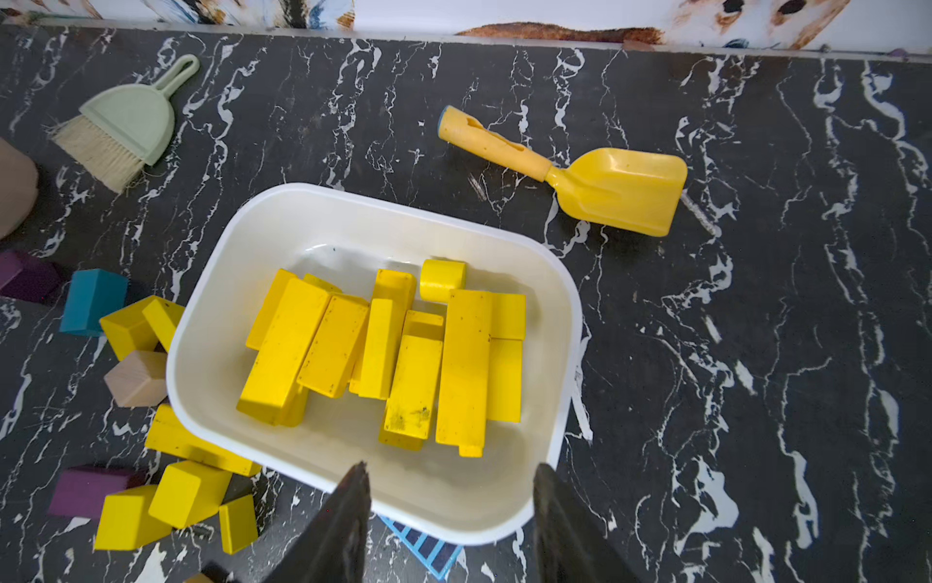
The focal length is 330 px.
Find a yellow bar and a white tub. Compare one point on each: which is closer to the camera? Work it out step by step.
Yellow bar: pixel (270, 391), depth ≈ 21.5 cm
White tub: pixel (306, 227), depth ≈ 25.7 cm
Depths: 21.5 < 25.7
Closer to the camera: yellow bar
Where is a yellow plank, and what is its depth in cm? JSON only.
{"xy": [409, 407], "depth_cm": 21.5}
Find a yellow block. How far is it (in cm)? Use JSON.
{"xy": [127, 529], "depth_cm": 21.7}
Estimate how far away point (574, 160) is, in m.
0.286
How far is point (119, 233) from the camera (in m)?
0.313
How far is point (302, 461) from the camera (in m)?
0.189
